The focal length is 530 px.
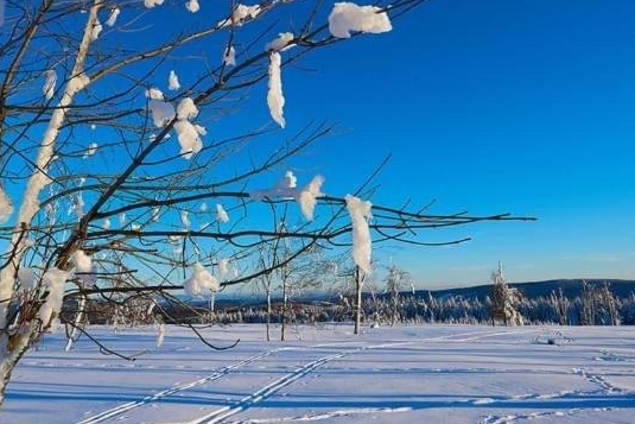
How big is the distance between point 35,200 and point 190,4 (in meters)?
0.94

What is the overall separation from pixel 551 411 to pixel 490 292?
1976 inches

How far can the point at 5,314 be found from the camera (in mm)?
1523

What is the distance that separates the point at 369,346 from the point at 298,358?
16.9ft

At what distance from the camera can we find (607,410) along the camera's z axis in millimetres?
8301

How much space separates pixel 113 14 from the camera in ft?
6.60

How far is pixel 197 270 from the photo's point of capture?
1512mm

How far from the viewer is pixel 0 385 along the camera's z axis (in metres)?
1.64

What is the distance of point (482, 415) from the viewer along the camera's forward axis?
811 centimetres

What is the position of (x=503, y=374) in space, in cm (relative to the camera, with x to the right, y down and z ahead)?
(397, 345, 1217)

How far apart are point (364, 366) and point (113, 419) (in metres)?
7.74

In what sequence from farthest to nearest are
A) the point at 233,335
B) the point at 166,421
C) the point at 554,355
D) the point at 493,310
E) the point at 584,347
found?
the point at 493,310 → the point at 233,335 → the point at 584,347 → the point at 554,355 → the point at 166,421

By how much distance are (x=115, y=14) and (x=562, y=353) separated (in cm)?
1872

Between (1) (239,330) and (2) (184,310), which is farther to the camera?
(1) (239,330)

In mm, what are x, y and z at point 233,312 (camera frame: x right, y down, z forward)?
(-269, 309, 1670)

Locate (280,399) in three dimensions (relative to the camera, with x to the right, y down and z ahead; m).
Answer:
(-0.71, 3.32, 9.83)

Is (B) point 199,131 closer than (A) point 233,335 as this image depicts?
Yes

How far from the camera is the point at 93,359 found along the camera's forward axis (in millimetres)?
16935

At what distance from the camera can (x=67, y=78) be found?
1784 mm

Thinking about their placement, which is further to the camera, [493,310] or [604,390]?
[493,310]

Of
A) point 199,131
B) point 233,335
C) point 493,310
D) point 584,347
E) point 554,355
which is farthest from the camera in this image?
point 493,310

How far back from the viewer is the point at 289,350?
20304mm

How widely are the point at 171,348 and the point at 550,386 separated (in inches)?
572
